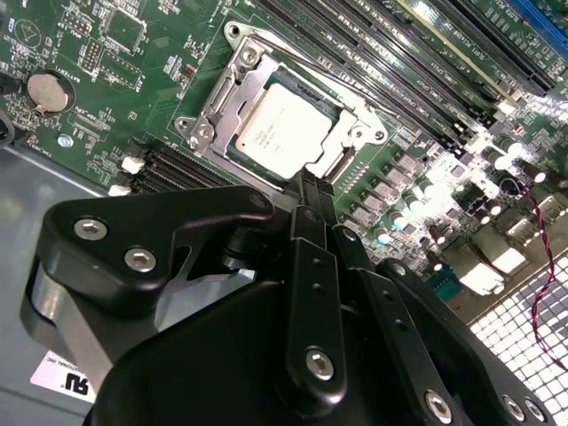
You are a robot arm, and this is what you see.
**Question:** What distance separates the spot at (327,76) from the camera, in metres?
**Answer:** 0.179 metres.

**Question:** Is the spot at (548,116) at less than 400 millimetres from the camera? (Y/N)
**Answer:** Y

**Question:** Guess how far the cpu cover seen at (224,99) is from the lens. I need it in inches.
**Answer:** Depth: 7.2 inches.

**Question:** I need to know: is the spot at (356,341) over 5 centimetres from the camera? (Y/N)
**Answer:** Y

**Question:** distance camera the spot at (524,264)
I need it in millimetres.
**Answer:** That's 206 millimetres.

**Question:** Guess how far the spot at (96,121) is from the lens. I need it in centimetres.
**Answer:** 19.3 centimetres from the camera.

